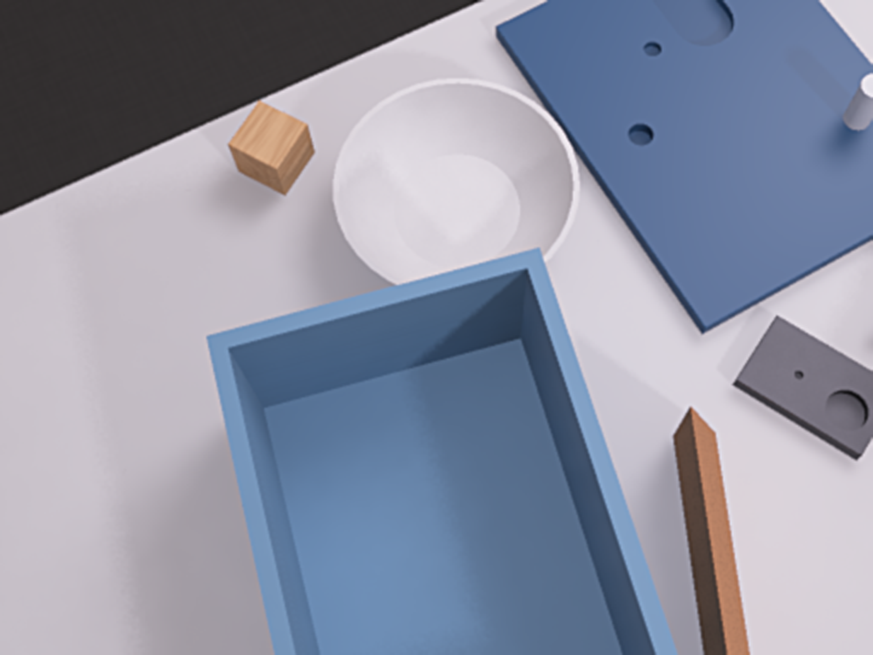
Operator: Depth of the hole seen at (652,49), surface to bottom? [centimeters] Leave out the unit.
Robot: 0.4
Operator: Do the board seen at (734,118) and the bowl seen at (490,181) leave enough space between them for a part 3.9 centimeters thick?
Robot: nope
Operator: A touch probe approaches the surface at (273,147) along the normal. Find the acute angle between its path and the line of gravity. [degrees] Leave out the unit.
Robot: 0
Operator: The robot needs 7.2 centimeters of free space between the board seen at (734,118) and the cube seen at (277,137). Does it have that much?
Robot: yep
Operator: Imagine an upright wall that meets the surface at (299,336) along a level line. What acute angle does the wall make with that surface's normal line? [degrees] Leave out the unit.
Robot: 89
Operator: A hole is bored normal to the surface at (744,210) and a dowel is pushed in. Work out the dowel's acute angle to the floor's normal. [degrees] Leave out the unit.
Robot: 0
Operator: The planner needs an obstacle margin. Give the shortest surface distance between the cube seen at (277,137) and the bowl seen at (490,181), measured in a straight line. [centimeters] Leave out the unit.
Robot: 2.4
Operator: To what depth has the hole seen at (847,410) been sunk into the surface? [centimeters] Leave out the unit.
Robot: 0.6
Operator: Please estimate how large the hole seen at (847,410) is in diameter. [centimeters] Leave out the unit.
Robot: 2.1
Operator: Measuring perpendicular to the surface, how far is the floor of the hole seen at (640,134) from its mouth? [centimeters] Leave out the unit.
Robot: 0.8
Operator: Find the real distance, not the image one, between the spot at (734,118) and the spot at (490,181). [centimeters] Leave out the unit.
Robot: 13.5
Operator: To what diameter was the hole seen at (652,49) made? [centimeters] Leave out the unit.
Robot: 1.0
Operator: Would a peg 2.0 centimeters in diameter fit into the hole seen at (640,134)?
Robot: nope
